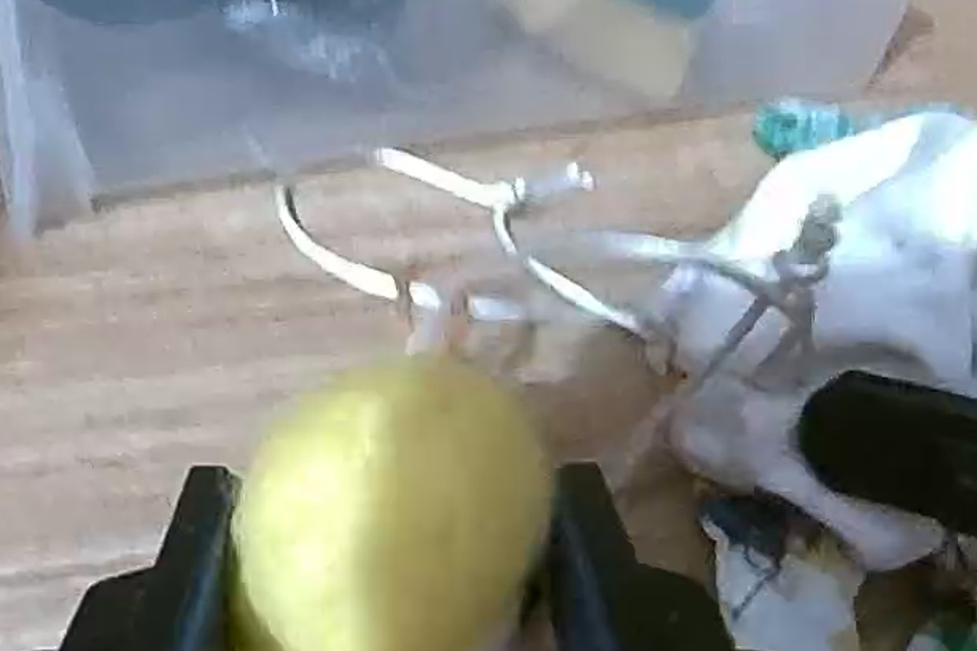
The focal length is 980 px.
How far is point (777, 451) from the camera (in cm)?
13.6
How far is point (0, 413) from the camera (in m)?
0.158
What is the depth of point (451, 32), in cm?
20.0
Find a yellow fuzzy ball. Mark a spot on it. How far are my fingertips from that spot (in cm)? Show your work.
Where the fingertips would meet: pixel (394, 506), depth: about 13.1 cm
Yellow fuzzy ball: pixel (393, 502), depth: about 9.9 cm
Forward = object depth - fingertip depth = 9.9 - 13.1 = -3.2 cm
Right of the fingertips: about 0.0 cm
Down from the fingertips: about -0.9 cm
Total distance = sqrt(forward^2 + right^2 + down^2) = sqrt((-3.2)^2 + 0.0^2 + (-0.9)^2) = 3.3 cm
